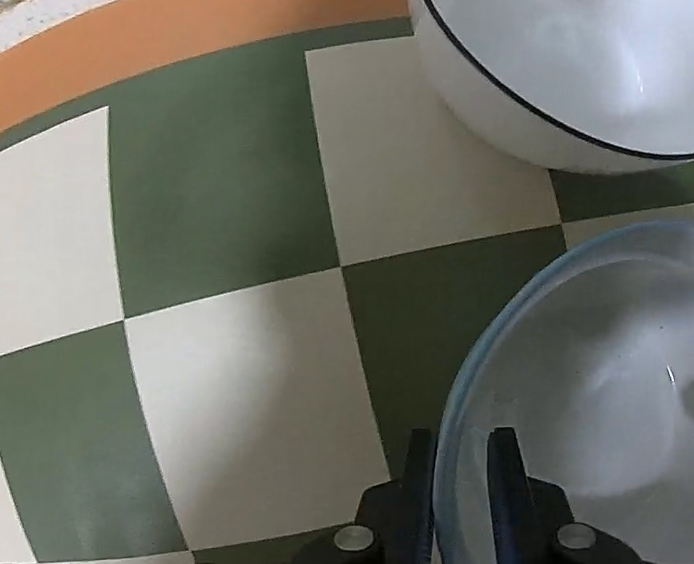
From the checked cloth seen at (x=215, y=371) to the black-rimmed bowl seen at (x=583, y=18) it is 7 inches.
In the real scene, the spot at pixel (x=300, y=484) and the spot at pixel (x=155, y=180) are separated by 4 inches, point to point.
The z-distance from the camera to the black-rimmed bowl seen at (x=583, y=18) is 6 inches.
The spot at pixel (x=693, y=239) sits 4 inches from the camera.
